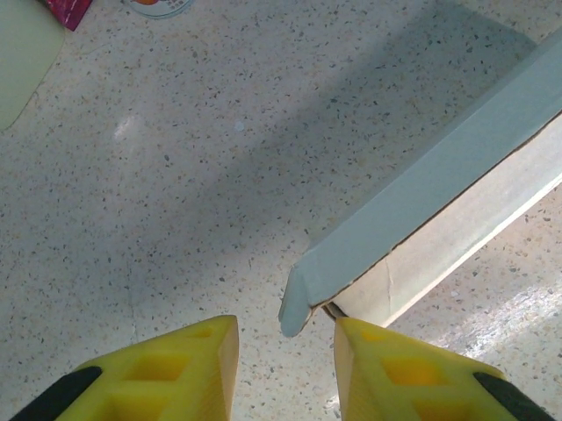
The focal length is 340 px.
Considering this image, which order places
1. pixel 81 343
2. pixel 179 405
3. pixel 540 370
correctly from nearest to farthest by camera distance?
pixel 179 405 → pixel 540 370 → pixel 81 343

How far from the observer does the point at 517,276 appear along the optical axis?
0.22 meters

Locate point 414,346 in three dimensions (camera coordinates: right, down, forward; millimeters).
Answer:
(28, 29, 72)

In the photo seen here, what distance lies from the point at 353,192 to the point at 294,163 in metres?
0.05

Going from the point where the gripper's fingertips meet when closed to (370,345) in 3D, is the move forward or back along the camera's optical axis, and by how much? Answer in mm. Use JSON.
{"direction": "back", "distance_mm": 20}

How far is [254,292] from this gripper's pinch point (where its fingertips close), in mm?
162

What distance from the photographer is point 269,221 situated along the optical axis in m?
0.25

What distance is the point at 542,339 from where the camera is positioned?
21.5 centimetres

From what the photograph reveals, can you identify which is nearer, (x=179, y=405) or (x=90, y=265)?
(x=179, y=405)

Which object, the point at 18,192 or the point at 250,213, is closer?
the point at 250,213

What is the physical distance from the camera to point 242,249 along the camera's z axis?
0.26 m

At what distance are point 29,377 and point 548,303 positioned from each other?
0.40 m

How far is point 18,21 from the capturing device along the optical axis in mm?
255

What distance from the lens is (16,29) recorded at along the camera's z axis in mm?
256

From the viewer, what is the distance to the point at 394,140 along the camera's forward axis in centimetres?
23.9

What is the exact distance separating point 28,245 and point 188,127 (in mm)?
174

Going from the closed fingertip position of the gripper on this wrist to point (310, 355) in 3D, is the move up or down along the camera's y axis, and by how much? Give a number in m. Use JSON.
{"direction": "down", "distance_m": 0.069}

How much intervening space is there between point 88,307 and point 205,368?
260mm

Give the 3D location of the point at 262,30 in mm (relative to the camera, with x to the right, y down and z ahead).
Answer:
(-14, -138, 261)

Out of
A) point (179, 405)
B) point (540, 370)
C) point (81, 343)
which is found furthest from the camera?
point (81, 343)

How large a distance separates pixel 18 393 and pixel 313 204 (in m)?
0.29

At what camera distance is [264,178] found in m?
0.26

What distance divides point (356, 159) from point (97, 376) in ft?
0.70

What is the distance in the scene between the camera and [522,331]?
218 mm

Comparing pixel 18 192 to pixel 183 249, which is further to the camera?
pixel 18 192

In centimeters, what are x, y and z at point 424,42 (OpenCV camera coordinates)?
(10.1, -11.8, 23.8)

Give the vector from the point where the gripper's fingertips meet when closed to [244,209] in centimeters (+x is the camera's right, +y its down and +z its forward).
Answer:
(-2.8, -3.5, 16.3)
